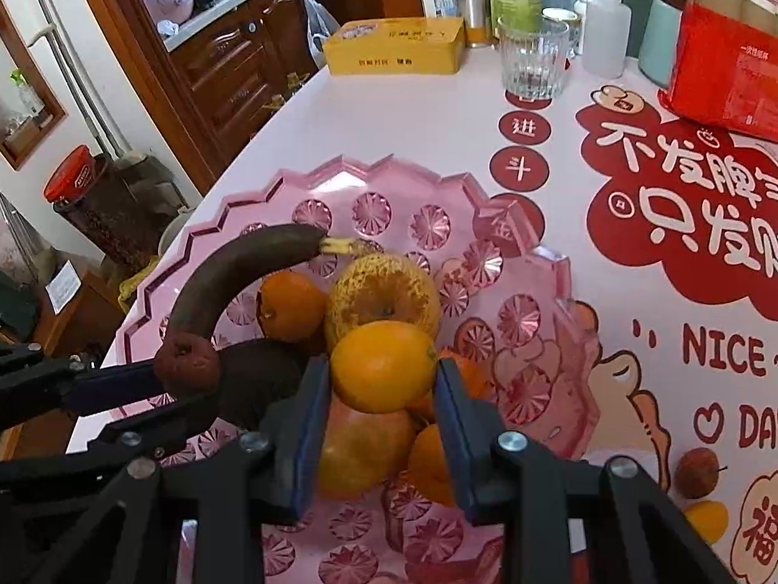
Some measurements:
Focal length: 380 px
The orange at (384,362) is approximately 33 mm in width.
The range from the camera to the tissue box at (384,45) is 431 mm.
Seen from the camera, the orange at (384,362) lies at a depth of 110 mm.
